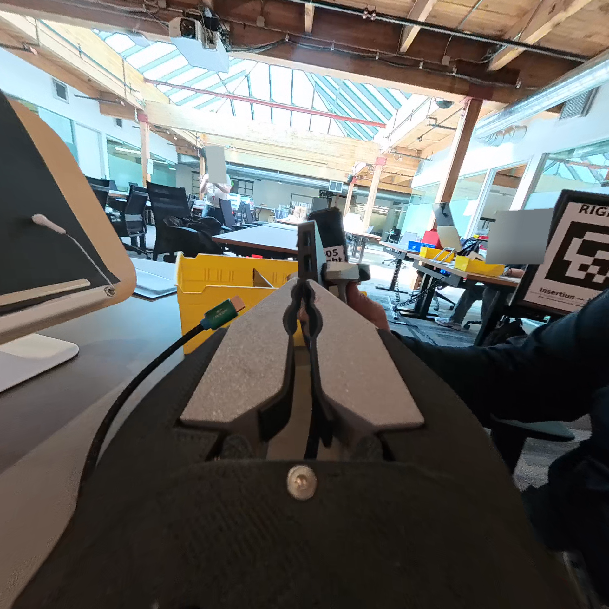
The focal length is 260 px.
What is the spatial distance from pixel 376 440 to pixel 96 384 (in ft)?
1.059

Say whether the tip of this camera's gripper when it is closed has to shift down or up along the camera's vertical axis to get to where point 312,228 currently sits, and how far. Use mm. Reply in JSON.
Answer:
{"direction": "up", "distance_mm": 40}

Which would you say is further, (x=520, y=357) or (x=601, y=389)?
(x=520, y=357)

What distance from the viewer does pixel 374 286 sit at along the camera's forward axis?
4425mm

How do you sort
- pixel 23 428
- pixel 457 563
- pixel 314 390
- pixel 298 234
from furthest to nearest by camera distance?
pixel 23 428
pixel 298 234
pixel 314 390
pixel 457 563

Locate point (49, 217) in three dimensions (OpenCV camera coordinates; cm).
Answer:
(-26.5, -9.1, 26.5)

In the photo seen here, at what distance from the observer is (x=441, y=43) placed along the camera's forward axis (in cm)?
339.6

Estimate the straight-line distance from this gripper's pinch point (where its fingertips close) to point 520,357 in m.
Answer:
0.381

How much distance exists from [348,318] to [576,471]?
0.371m

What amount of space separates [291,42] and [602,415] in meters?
4.798

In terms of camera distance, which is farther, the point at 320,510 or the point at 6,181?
the point at 6,181

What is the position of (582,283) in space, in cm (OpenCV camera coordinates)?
(71.2, -5.3, 65.5)

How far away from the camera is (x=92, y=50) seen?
15.278ft

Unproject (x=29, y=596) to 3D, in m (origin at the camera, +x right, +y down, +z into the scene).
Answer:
(-0.043, 0.046, 0.040)

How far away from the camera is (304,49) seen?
3429mm

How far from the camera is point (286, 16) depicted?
10.800 ft

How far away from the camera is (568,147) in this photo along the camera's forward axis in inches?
137.81

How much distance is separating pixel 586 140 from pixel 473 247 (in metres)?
2.526

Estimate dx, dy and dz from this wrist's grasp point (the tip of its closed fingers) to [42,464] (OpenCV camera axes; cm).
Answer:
(-19.3, 13.2, 3.5)

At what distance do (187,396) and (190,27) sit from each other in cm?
424.4

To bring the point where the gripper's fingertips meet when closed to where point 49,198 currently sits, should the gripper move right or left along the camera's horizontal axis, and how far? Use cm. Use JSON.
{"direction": "left", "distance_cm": 27.1}

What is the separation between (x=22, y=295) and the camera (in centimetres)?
22.0

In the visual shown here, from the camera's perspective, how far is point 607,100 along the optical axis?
10.162ft

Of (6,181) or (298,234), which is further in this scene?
(6,181)

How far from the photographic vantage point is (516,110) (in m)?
3.372

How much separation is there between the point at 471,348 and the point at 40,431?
1.638 feet

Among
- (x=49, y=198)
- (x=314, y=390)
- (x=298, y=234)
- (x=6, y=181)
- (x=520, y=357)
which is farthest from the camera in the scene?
(x=520, y=357)
